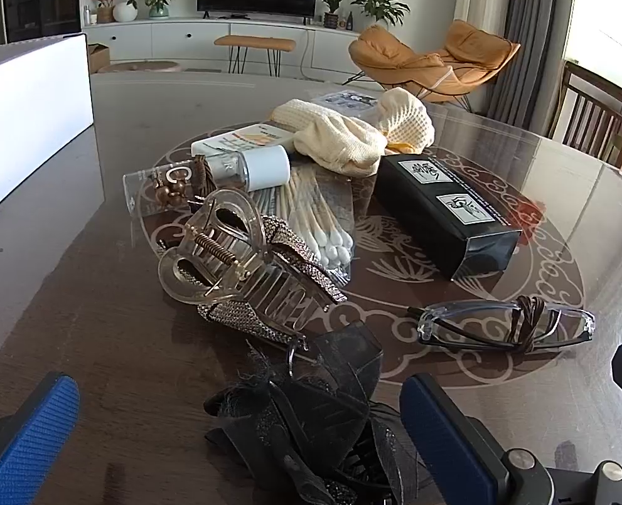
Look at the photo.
Prompt: Taking the spot at pixel (435,83) as the closer one, how much farther is the spot at pixel (428,38)? Report lengths in centimeters. Leave out the unit.
Response: 97.1

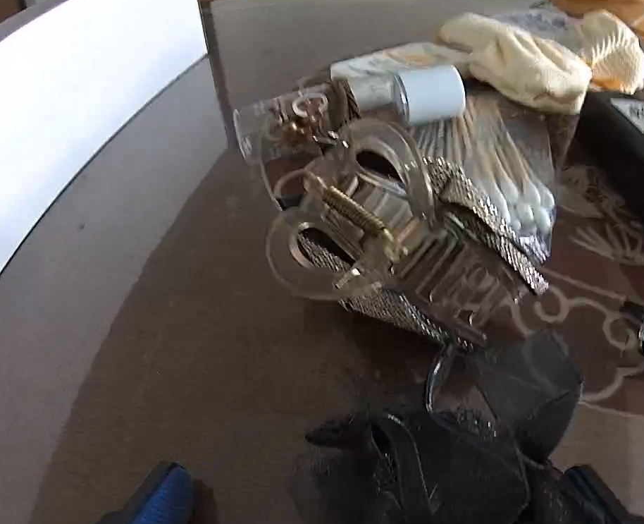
Prompt: Taking the spot at pixel (212,187) as the closer one, how much farther is the spot at pixel (258,3)? Report lengths in centimeters. Leave out the unit.
Response: 26.9

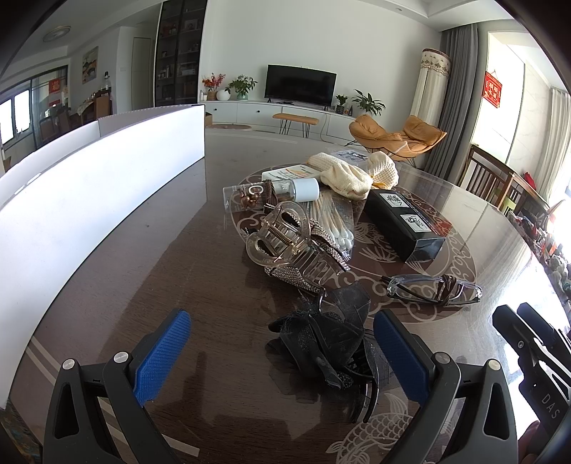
Prompt: Taking the spot at pixel (320,245) as the closer one, how much farther is the spot at pixel (345,207)? Report lengths in centimeters. Leave out the unit.
Response: 11.1

